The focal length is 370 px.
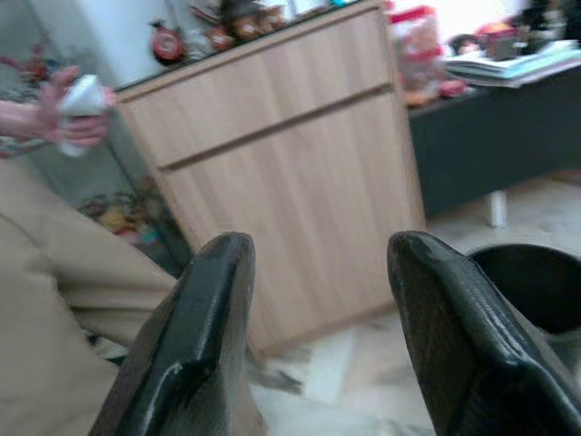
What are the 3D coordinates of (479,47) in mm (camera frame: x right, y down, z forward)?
(591, -527, 1154)

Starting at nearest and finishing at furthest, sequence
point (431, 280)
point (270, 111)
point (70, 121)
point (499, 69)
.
point (431, 280), point (70, 121), point (270, 111), point (499, 69)

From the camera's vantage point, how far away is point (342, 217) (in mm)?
909

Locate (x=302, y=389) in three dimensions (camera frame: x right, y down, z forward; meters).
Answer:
(0.031, 0.465, 0.991)

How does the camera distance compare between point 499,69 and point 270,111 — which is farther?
point 499,69

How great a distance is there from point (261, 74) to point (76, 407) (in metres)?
0.619

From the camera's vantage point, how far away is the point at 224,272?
0.243 feet

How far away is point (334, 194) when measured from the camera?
2.881 ft

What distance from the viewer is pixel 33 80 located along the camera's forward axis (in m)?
1.110

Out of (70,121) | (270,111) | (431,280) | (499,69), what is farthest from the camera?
(499,69)

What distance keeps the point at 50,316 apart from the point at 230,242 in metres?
0.467

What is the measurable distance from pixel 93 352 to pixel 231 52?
561 mm

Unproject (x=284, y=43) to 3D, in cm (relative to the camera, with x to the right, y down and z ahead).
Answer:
(-1.3, -33.3, 71.2)

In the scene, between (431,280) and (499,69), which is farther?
(499,69)

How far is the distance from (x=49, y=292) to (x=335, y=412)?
721 mm

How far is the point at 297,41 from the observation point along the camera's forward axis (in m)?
0.715

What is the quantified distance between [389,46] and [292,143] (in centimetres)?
27.8

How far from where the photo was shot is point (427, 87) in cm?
104.8

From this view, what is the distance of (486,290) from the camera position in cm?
6.6

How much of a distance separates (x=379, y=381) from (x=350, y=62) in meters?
0.766

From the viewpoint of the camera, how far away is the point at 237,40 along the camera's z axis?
29.57 inches

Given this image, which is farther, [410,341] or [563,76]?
[563,76]

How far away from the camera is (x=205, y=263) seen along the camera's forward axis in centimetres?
7.7
